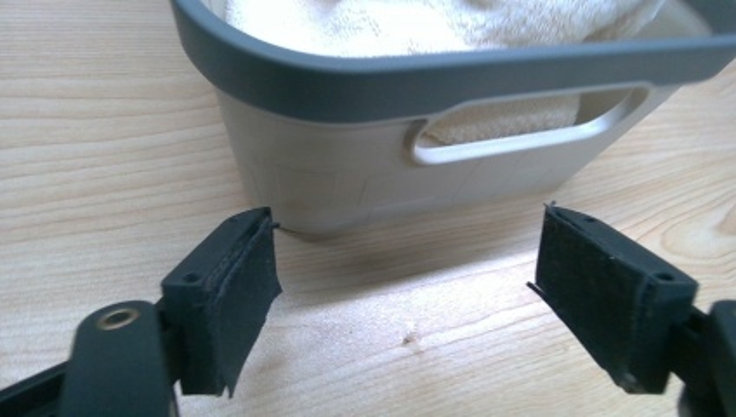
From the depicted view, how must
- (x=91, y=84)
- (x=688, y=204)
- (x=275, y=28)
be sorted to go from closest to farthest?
(x=275, y=28) → (x=91, y=84) → (x=688, y=204)

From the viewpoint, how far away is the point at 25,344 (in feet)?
0.38

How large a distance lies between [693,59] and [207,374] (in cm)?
15.4

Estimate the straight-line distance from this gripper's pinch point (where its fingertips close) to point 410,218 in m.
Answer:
0.05

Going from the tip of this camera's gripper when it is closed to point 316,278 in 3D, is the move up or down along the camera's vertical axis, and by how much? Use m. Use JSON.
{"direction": "down", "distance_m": 0.020}

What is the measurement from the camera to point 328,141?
97 millimetres

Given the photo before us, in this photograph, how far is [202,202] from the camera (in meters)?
0.15

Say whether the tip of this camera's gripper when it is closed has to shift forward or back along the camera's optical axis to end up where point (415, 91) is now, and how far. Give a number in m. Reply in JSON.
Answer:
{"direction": "back", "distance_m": 0.028}

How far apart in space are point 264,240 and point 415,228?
0.281ft

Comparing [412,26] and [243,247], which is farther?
[412,26]

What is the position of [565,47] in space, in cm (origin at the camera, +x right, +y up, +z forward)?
(5.0, 4.0, 9.3)

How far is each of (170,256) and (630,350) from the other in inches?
5.55

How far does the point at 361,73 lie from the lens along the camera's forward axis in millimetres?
76

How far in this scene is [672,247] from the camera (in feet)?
0.60

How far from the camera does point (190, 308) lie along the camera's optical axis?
6.5 cm

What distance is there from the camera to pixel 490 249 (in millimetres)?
164

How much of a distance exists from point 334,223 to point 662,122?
0.760 feet

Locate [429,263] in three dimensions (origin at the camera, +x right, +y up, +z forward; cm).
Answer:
(2.6, -2.3, 15.6)

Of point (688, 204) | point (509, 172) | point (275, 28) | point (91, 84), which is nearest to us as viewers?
point (275, 28)

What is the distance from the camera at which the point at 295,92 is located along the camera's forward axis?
0.255 ft

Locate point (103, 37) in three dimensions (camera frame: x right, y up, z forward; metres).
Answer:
(-0.135, 0.088, 0.191)

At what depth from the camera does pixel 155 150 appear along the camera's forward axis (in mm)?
162

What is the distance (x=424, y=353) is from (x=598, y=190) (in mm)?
132

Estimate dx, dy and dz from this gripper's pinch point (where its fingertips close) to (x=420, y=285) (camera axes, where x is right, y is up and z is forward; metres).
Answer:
(0.011, -0.024, 0.037)

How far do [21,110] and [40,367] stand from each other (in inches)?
4.41

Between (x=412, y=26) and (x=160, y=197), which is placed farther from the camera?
(x=160, y=197)
